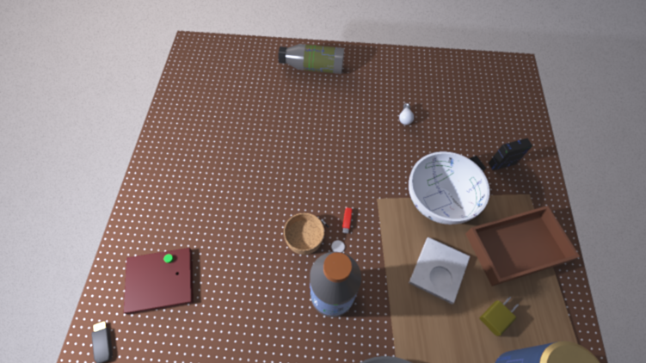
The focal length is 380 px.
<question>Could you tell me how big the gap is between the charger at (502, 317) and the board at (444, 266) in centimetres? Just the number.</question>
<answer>3.8</answer>
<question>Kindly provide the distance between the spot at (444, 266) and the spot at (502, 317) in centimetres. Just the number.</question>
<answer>9.7</answer>
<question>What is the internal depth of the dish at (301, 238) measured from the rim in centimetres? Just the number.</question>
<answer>2.1</answer>
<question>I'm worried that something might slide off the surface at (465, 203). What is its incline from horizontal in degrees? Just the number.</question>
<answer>43</answer>
